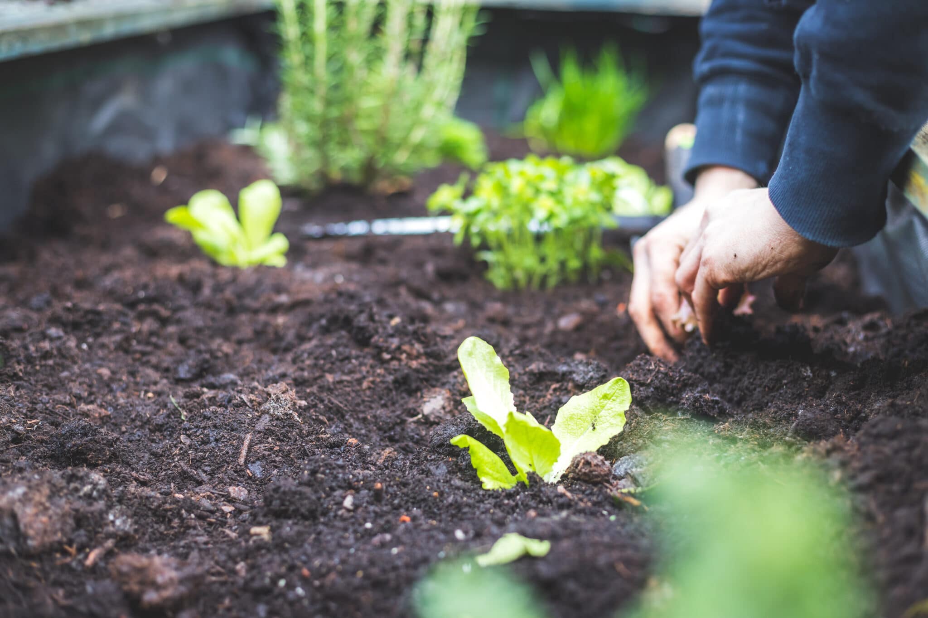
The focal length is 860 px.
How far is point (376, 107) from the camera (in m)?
0.85
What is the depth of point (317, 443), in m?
0.45
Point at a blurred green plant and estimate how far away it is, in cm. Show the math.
Pixel: (547, 216)
Edges: (432, 210), (671, 199)
Size in the image = √((671 − 432)² + (210 − 199)²) = 239 px
Actual size ≈ 17.8 cm
Distance = focal length × actual size ÷ size in the image = 860 × 17.8 ÷ 239 = 64.1 cm
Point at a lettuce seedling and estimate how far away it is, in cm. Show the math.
Pixel: (524, 426)
Edges: (468, 409), (616, 433)
Size in the image = √((616 − 468)² + (433 − 409)²) = 150 px
Actual size ≈ 7.6 cm
Distance = focal length × actual size ÷ size in the image = 860 × 7.6 ÷ 150 = 43.6 cm
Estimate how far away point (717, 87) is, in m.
0.56
